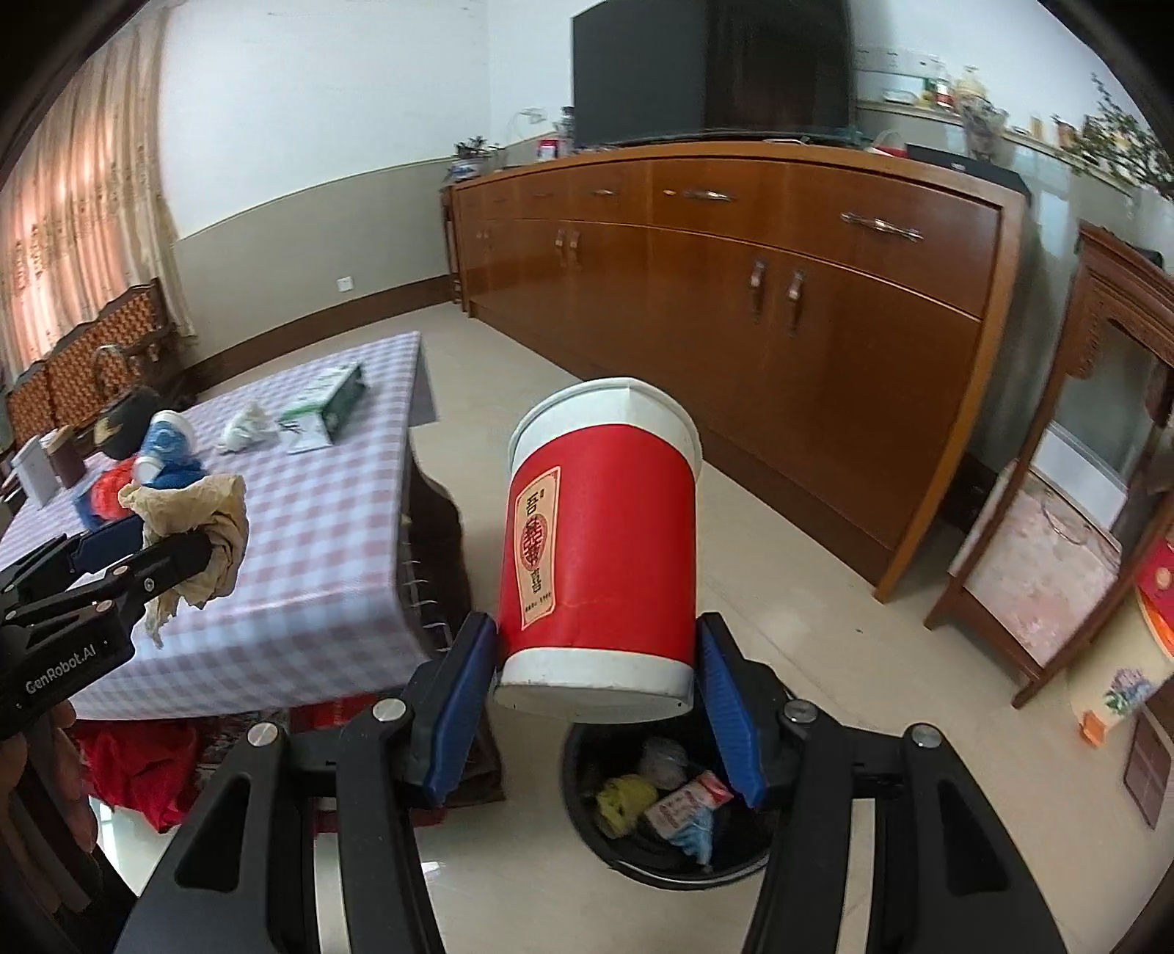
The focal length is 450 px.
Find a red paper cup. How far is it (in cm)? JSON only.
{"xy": [596, 610], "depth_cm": 9.0}
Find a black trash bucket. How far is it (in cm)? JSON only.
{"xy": [596, 753], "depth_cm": 43.1}
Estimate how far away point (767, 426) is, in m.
0.866
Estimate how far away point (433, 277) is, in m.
2.426
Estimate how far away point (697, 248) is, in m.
0.816
